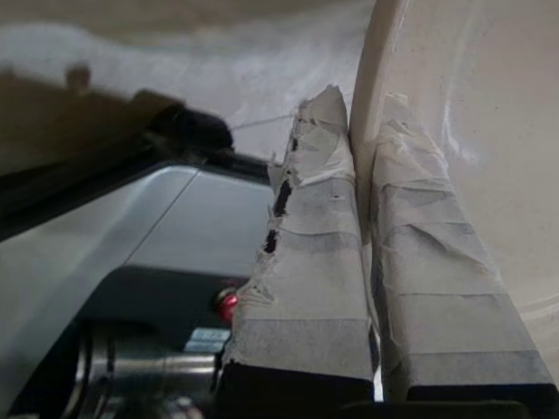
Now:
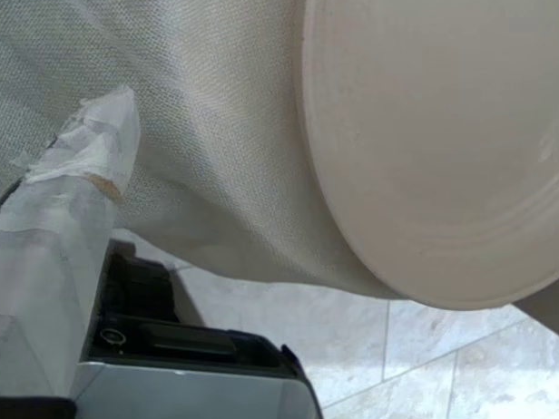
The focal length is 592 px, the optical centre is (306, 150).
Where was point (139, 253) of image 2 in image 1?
[191, 109]
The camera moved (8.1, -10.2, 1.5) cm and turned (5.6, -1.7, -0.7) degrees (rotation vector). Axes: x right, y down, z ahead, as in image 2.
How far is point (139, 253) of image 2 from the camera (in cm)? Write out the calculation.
In image 1: (191, 109)
Lens distortion: small
Without the rotation = (191, 109) rotated by (-5.6, 1.7, 0.7) degrees = (210, 166)
Parallax in y = 166 - 253 = -87 px
Pixels from centre = 166 - 150 = 16 px
Depth = (focal length * move down - pixels from centre * move ahead) / parallax = (592 * (-10.2) - 16 * 1.5) / (-87) = (-6038.4 - 24) / (-87) = -6062.4 / (-87) = 69.7 cm
